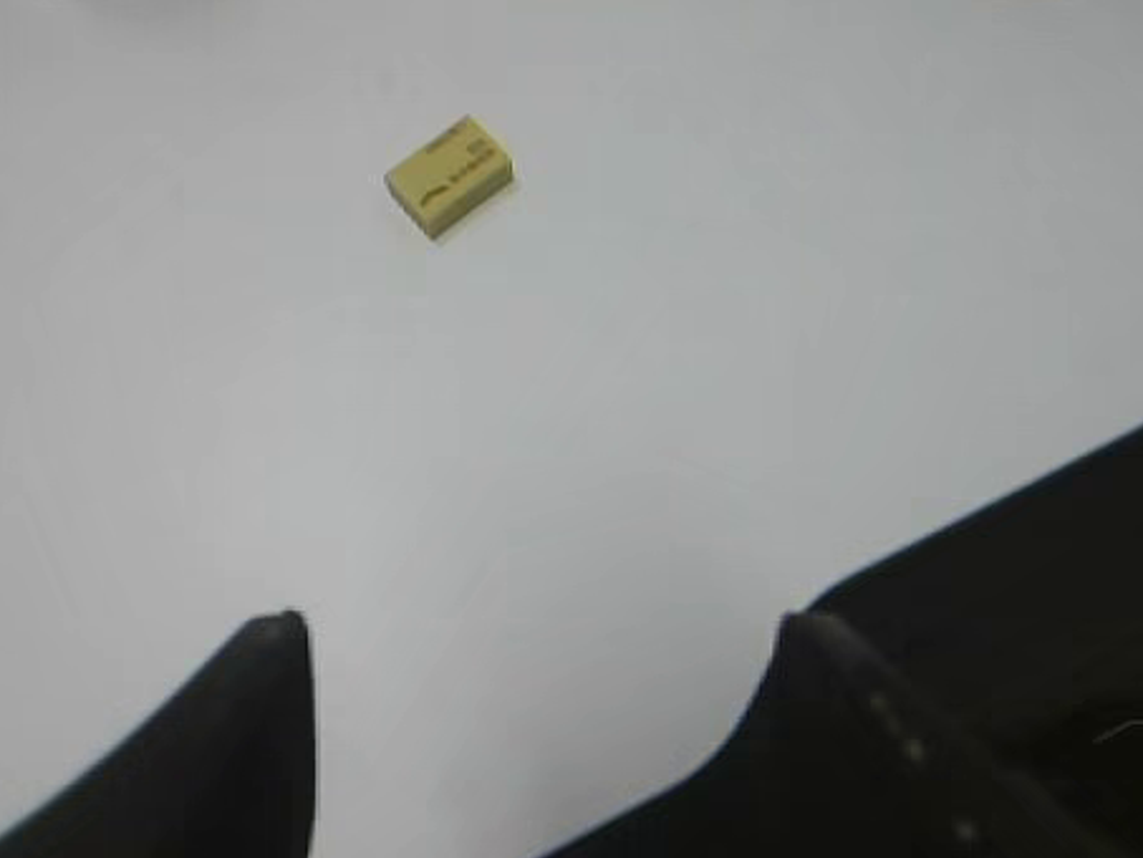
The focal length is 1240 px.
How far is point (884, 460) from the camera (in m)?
0.33
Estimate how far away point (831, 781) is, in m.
0.10
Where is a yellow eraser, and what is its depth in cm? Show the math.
Pixel: (465, 165)
Opposite edges: (406, 209), (496, 143)
Size in pixels = sqrt((496 - 406)**2 + (209 - 143)**2) = 112 px
True size ~ 3.2 cm
Depth = focal length * true size / size in pixels = 1240 * 3.2 / 112 = 35.4 cm
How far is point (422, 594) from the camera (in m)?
0.32
